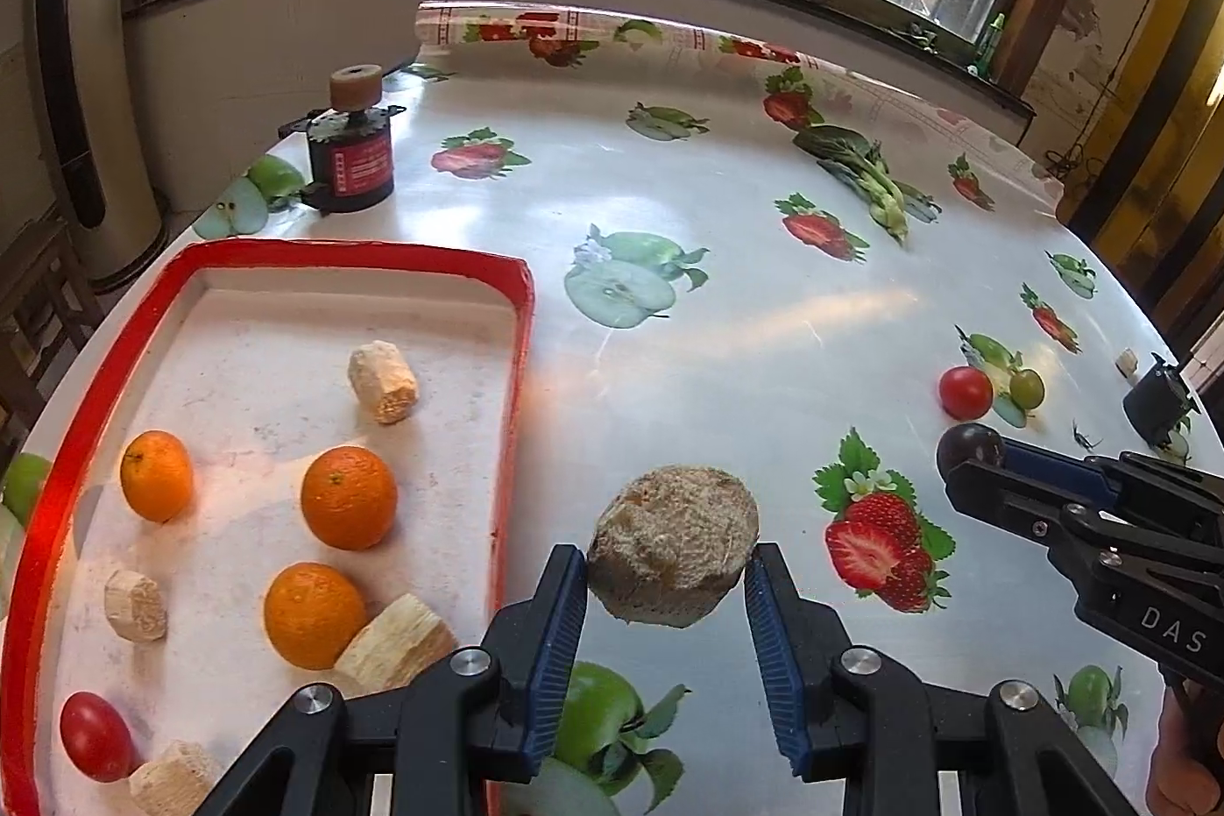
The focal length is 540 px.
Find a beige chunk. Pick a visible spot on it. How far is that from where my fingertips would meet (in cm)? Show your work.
Where the fingertips would meet: at (661, 560), depth ≈ 13.1 cm
Beige chunk: at (674, 547), depth ≈ 11.2 cm
Ahead = object depth − fingertip depth = 11.2 − 13.1 = -1.9 cm
Right of the fingertips ≈ 0.3 cm
Down from the fingertips ≈ -0.8 cm
Straight-line distance = √(ahead² + right² + down²) = √((-1.9)² + 0.3² + (-0.8)²) = 2.1 cm
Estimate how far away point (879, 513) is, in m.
0.23
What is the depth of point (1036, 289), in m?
0.46
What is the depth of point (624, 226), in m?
0.33
